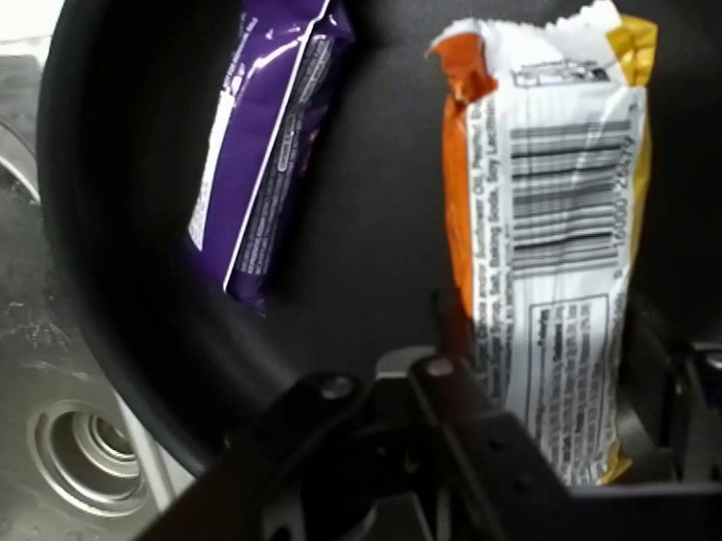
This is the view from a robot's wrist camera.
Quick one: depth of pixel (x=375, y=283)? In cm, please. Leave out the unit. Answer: 29.9
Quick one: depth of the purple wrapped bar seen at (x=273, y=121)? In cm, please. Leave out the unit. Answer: 26.0
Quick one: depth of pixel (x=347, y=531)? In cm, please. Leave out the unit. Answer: 12.2
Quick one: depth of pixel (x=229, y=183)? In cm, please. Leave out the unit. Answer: 27.1
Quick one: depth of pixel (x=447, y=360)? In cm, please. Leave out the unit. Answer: 12.9
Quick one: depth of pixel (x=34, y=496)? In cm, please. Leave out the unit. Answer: 63.4
